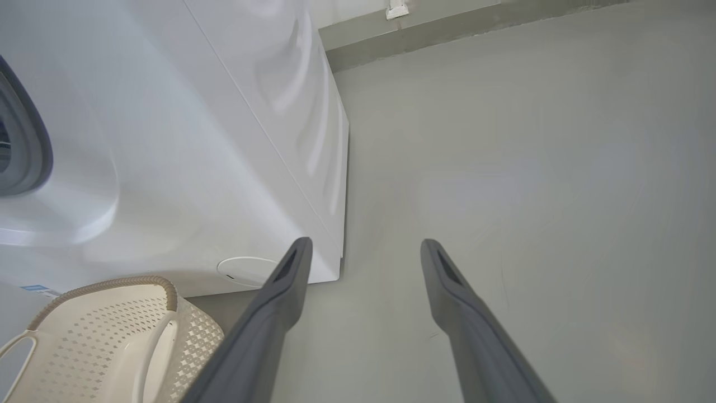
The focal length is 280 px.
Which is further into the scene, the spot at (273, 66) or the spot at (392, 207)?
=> spot at (392, 207)
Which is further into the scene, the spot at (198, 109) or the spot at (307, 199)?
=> spot at (307, 199)
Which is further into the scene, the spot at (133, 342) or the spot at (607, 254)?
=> spot at (133, 342)
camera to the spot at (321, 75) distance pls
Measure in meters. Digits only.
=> 0.497
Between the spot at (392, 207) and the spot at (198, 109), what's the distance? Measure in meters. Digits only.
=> 0.359
